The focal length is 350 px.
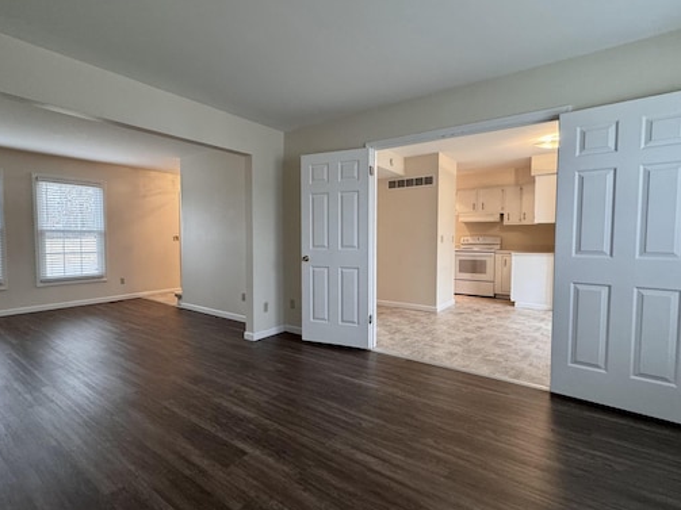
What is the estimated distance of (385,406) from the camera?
8.51 feet

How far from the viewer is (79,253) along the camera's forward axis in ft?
19.2

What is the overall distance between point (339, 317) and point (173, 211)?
5.18 m

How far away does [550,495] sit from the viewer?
175cm

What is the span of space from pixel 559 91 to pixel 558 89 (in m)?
0.02

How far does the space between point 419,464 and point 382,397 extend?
82cm

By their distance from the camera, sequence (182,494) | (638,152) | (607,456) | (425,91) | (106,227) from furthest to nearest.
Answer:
(106,227)
(425,91)
(638,152)
(607,456)
(182,494)

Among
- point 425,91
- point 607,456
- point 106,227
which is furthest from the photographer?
point 106,227

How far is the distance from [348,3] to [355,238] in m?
2.22

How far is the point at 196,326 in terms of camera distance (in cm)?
472

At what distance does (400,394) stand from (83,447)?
2168mm

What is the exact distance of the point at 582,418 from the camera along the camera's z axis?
8.32ft

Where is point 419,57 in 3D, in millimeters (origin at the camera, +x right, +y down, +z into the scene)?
(578, -1503, 2687)

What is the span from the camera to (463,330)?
471 centimetres

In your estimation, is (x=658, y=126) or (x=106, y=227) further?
(x=106, y=227)

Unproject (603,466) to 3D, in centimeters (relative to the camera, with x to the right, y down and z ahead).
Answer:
(141, 114, 201)

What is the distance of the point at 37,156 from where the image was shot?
5215mm

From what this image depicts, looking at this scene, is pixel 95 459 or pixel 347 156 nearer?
pixel 95 459

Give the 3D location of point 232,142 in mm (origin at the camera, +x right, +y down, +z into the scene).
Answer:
(-1244, -1272, 3818)

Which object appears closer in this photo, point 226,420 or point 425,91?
point 226,420

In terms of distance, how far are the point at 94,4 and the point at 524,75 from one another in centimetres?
311

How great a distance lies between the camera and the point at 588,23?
236 cm

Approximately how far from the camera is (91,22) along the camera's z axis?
205cm
